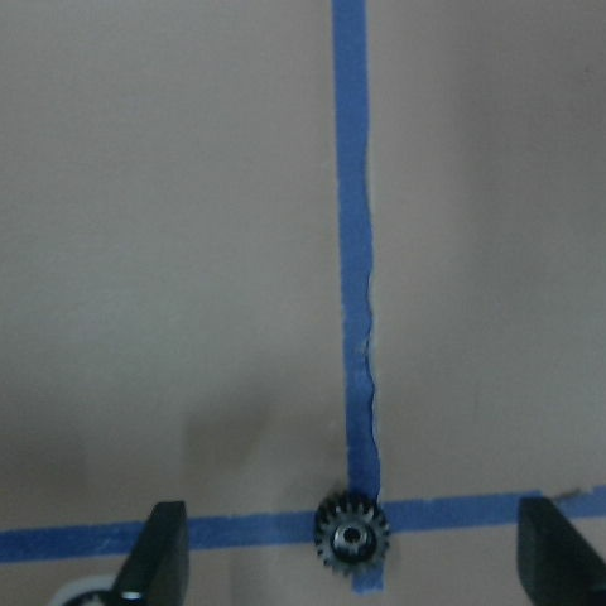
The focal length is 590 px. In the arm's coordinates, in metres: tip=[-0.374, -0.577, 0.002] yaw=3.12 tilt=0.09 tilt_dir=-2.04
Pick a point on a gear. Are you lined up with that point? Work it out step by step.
Gear: at (352, 529)
Where the gripper would land: (344, 496)
Gap right in the picture ≈ 0.002 m
Gap up in the picture ≈ -0.010 m
Picture right, in the arm's axes = (cos(yaw), sin(yaw)) = (cos(3.12), sin(3.12)) = (-1.000, 0.022)
Picture up, in the arm's axes = (-sin(yaw), cos(yaw)) = (-0.022, -1.000)
Move = gap right × picture right + gap up × picture up = 0.002 × (-1.000, 0.022) + (-0.010) × (-0.022, -1.000) = (-0.002, 0.010) m
Target = tip + move = (-0.374, -0.577) + (-0.002, 0.010) = (-0.376, -0.567) m
Distance to move = √((-0.002)² + 0.010²) = 0.010 m
Lined up (within 0.02 m)? 0.010 < 0.02, so yes
